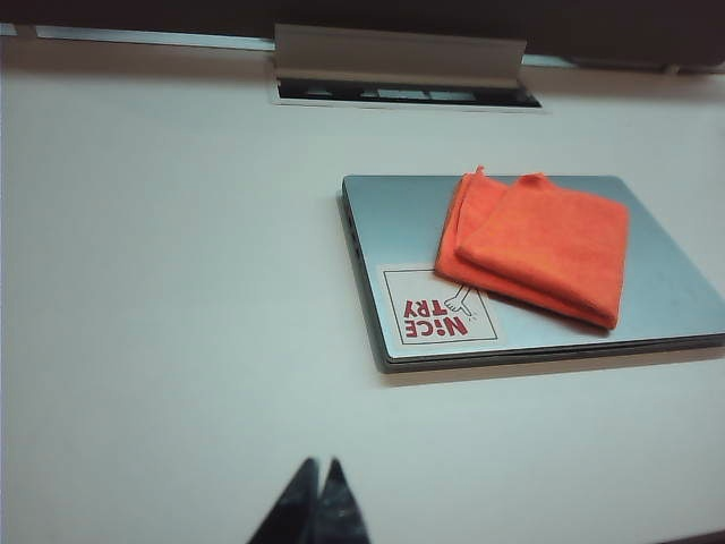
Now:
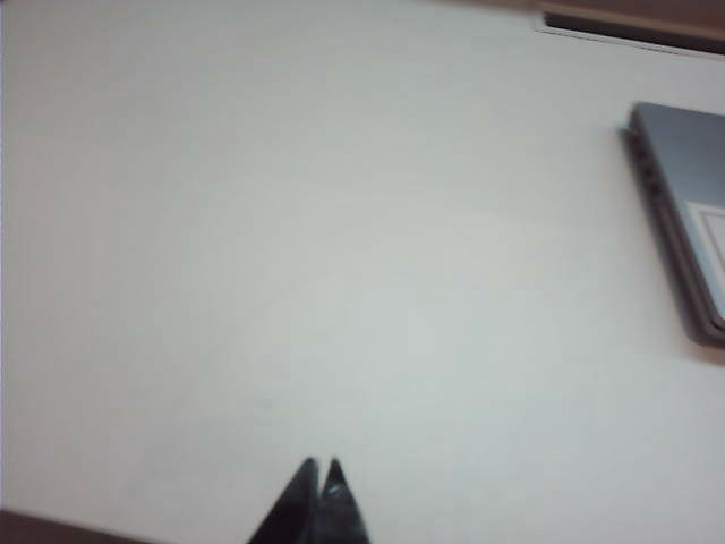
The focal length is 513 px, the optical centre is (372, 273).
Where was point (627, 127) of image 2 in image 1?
[342, 195]
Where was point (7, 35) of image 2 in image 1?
out of view
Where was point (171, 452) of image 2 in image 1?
out of view
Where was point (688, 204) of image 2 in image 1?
[375, 266]
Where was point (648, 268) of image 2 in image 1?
[354, 320]
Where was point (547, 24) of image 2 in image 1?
[280, 95]
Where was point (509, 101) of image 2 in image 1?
[248, 184]
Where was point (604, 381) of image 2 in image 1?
[319, 424]
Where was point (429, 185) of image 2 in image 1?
[181, 286]
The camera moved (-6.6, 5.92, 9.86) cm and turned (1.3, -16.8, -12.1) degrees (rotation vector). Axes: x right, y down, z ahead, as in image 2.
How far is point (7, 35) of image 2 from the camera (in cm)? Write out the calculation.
In image 1: out of view, so can't triangulate
Depth by eye ~ 44.1 cm
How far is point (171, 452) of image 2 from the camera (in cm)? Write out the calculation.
In image 1: out of view, so can't triangulate
Depth by eye ~ 20.3 cm
